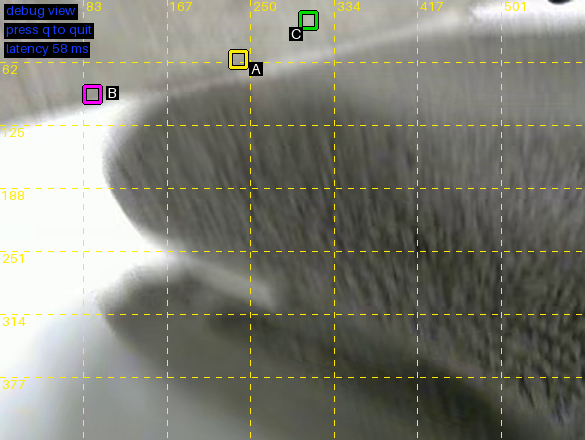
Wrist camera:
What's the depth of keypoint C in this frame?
~28.0 in

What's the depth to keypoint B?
~24.7 in

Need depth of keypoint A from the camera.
~26.9 in

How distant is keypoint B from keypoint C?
~9.5 in

